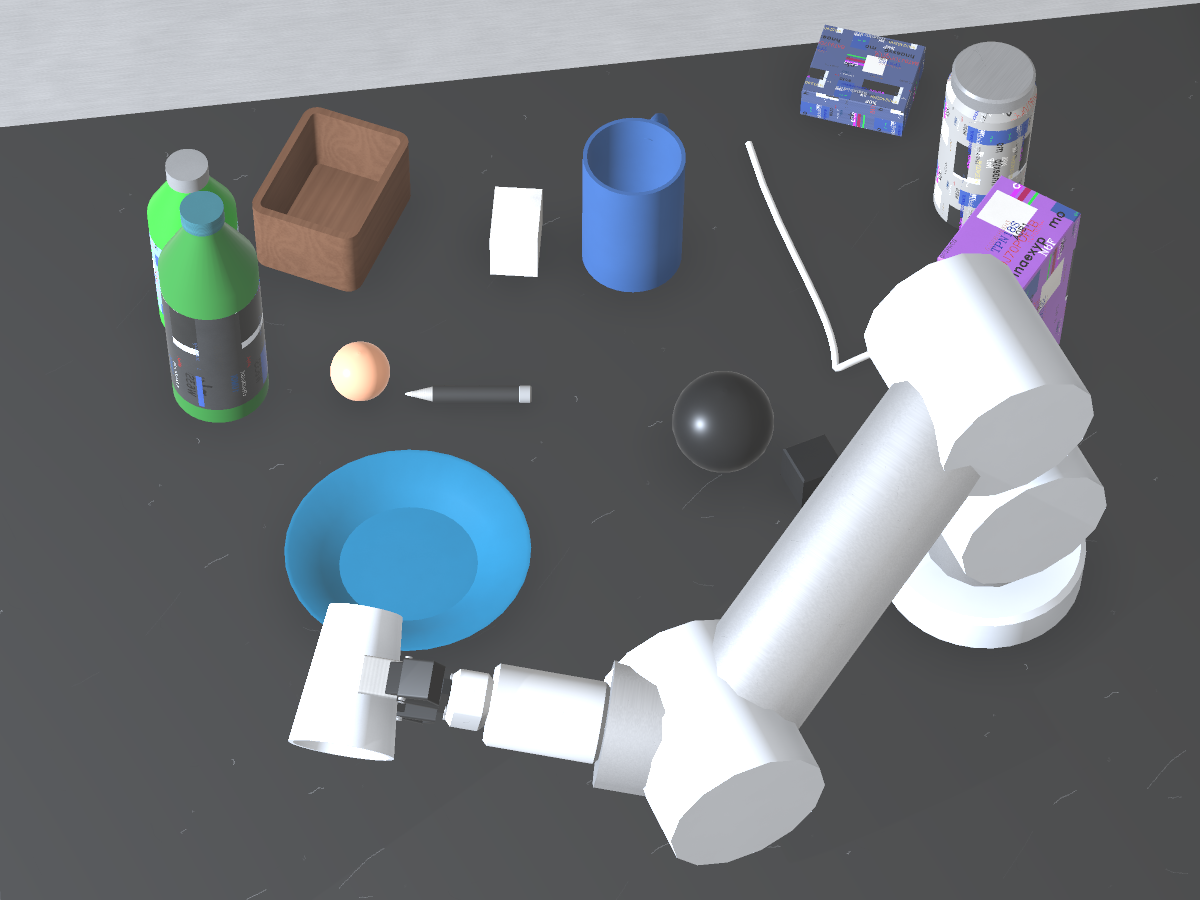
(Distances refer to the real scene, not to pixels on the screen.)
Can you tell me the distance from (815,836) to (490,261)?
53.1 cm

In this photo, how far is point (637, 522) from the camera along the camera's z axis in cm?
280.1

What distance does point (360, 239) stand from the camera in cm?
288.9

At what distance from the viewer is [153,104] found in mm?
3977

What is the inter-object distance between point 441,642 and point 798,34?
147.4 cm

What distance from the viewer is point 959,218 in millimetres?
2948

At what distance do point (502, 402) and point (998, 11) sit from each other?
1.361 metres

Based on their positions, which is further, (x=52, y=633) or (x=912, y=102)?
(x=912, y=102)

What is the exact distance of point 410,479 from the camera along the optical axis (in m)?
2.806

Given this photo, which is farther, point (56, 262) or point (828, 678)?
point (56, 262)

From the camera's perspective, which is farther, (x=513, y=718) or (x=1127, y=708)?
(x=1127, y=708)

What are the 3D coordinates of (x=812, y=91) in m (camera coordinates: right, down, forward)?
(0.161, -0.271, 3.008)

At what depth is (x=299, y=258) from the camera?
291.3cm

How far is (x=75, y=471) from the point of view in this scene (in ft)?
9.261

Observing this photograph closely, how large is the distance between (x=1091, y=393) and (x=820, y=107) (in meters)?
0.323

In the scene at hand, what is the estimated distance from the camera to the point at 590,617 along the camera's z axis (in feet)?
9.029

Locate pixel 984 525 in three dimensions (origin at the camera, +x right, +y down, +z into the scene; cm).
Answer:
(25.3, 5.0, 262.1)
